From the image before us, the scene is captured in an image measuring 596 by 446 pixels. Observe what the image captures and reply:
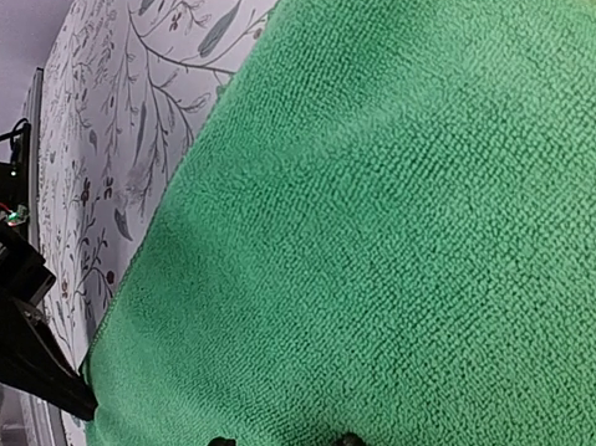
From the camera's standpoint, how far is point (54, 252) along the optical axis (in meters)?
0.31

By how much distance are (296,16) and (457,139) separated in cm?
5.5

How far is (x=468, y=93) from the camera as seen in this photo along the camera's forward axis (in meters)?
0.08

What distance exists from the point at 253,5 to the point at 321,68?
3.12 inches

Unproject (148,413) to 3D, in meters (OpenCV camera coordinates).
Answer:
(-0.057, 0.073, 0.145)

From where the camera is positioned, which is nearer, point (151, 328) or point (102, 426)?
point (151, 328)

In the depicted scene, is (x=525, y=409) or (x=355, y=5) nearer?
(x=525, y=409)

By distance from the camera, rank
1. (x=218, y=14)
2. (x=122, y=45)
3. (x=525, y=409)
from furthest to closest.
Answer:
1. (x=122, y=45)
2. (x=218, y=14)
3. (x=525, y=409)

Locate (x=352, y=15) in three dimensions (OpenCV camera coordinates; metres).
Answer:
(0.013, -0.049, 0.092)

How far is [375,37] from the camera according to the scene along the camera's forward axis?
0.293 ft

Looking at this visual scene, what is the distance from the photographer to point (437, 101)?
8.0cm

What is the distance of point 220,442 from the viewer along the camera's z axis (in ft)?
0.28

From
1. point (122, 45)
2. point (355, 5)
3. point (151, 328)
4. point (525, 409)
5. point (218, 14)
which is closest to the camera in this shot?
point (525, 409)

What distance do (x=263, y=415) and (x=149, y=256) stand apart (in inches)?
3.02

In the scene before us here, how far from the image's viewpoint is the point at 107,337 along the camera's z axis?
177mm

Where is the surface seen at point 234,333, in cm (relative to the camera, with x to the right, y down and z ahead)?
(-1.8, 3.1, 11.6)

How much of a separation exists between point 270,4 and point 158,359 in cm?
13.9

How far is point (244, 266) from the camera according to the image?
0.376 ft

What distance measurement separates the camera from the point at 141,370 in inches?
5.98

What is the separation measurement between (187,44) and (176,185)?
8.9 centimetres

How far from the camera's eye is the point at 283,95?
0.11 metres

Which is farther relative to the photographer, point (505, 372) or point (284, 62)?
point (284, 62)
